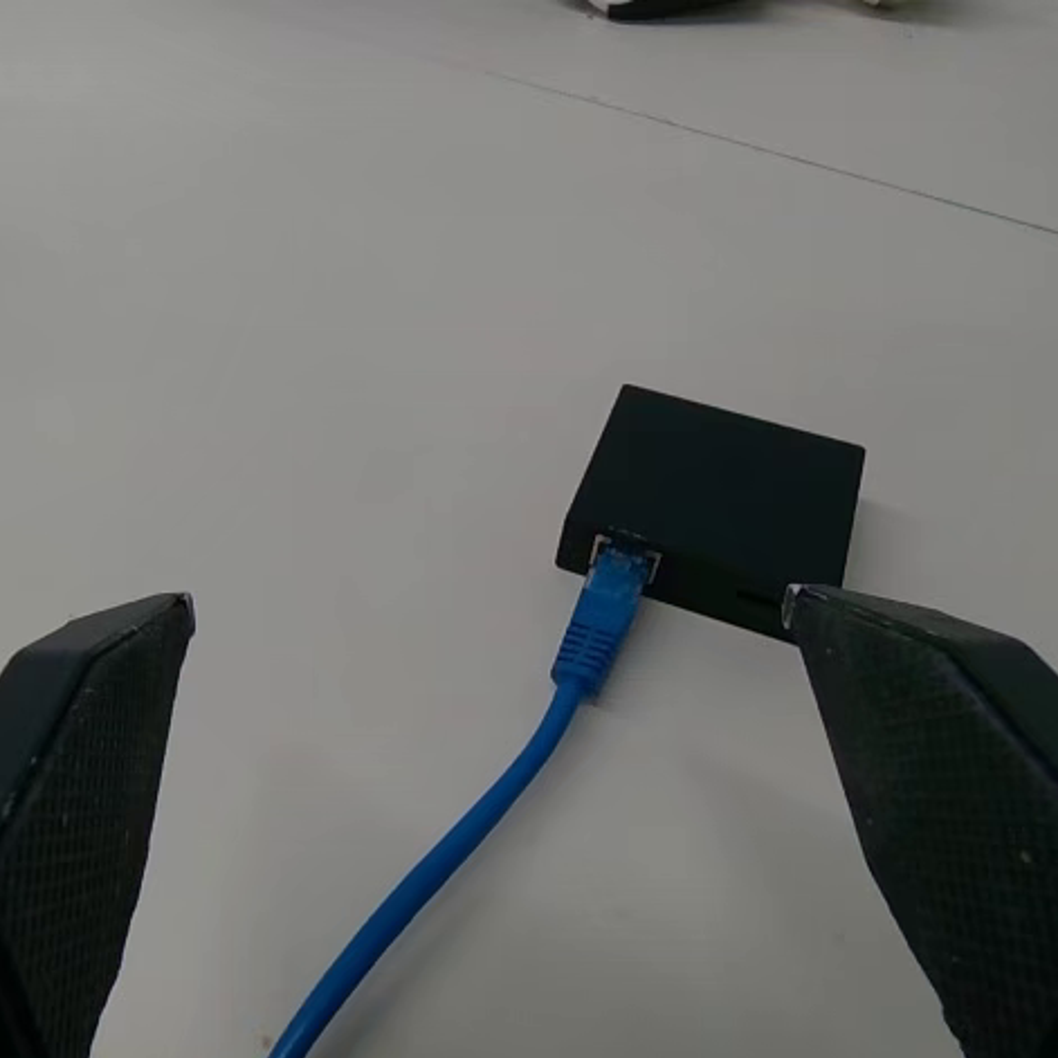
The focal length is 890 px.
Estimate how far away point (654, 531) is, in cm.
17.0
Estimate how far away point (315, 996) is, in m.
0.114
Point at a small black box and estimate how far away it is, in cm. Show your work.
Location: (744, 504)
Opposite edges: (585, 475), (846, 550)
Size in the image = √((846 − 585)² + (550 − 475)²) = 272 px
Actual size ≈ 5.1 cm
Distance from the camera = focal length × actual size / size in the image = 890 × 5.1 / 272 = 16.7 cm
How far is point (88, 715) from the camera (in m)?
0.071
